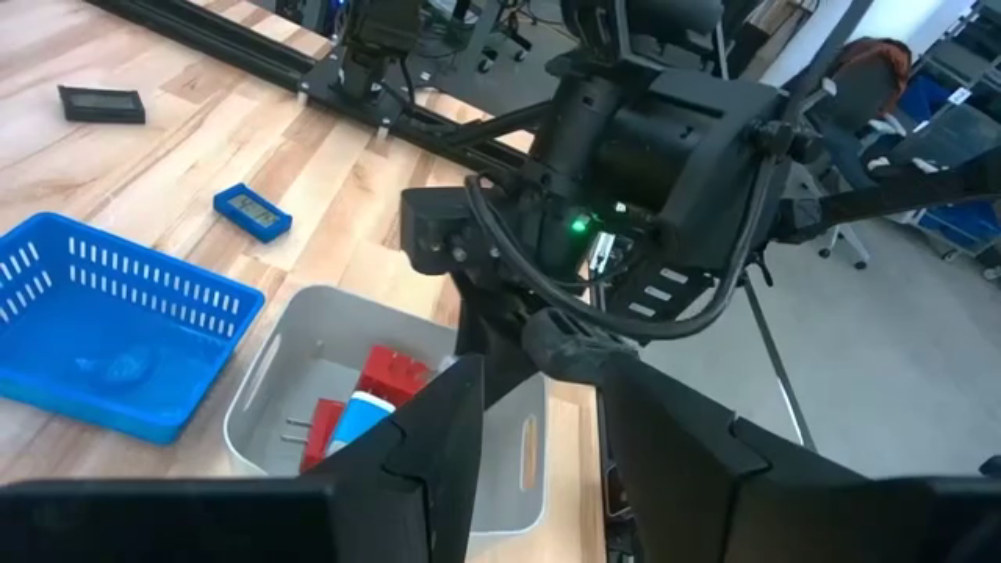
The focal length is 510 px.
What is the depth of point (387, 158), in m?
0.648
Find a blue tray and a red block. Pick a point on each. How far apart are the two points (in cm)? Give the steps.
Blue tray: pixel (122, 321), depth ~ 36.4 cm
Red block: pixel (394, 376), depth ~ 36.5 cm
Offset across the image ~ 20.2 cm
Depth offset = 36.5 - 36.4 = 0.1 cm
Total distance = sqrt(offset across the image**2 + depth offset**2) = sqrt(20.2**2 + 0.1**2) = 20.2 cm
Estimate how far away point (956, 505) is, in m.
0.035
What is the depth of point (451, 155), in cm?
70.4
